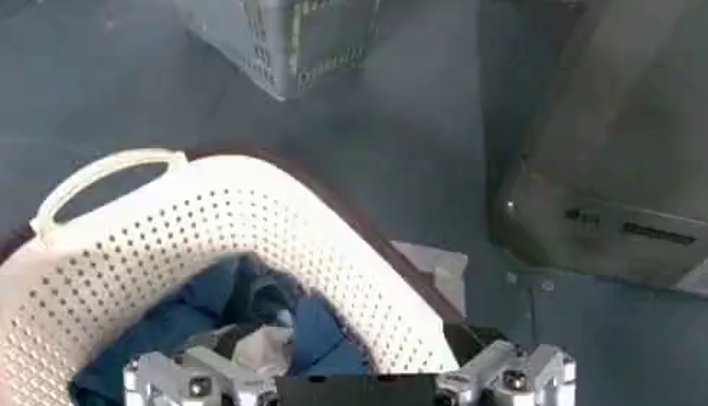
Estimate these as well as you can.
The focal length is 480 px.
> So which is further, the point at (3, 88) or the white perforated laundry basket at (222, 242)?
The point at (3, 88) is further away.
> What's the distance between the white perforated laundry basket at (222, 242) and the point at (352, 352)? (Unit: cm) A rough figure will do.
Just about 19 cm.
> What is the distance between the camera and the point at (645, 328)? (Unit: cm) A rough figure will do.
63 cm.
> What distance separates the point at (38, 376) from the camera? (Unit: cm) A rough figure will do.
The camera is 39 cm from the point at (38, 376).
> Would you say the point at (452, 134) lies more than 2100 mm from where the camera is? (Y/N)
N
